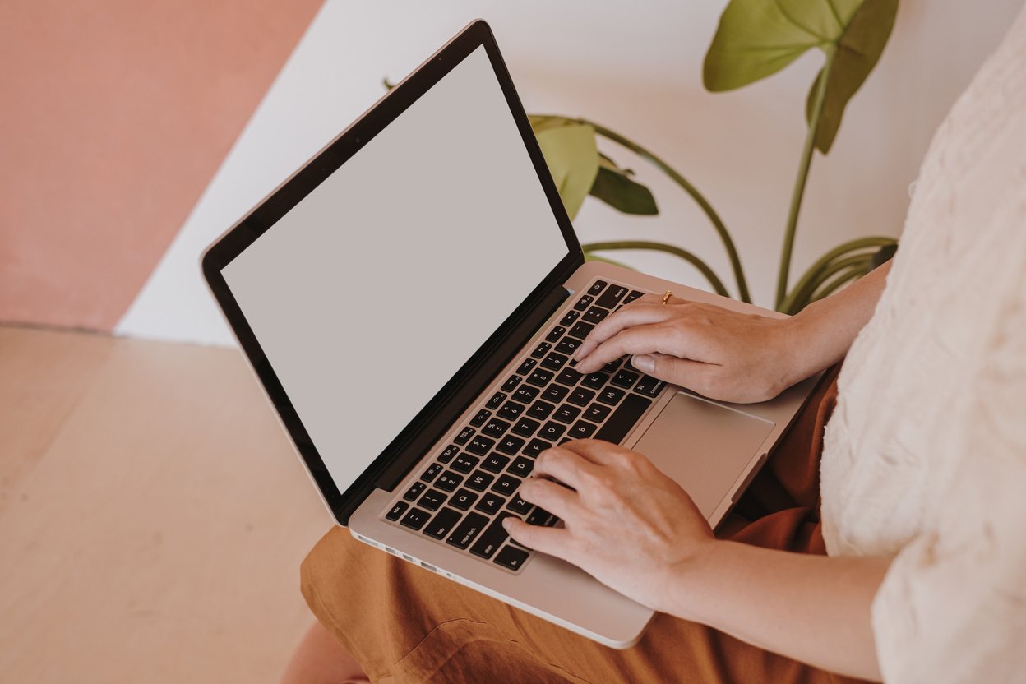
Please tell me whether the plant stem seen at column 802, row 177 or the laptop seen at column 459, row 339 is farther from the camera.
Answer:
the plant stem
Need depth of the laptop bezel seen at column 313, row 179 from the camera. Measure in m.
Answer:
0.955 metres
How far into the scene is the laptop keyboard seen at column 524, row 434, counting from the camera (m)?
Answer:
1.028 metres
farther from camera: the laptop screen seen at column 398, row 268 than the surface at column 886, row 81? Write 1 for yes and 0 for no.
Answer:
0
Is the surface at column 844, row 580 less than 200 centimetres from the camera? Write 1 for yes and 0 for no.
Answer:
1
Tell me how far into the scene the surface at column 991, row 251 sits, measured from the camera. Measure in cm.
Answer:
78.0 centimetres
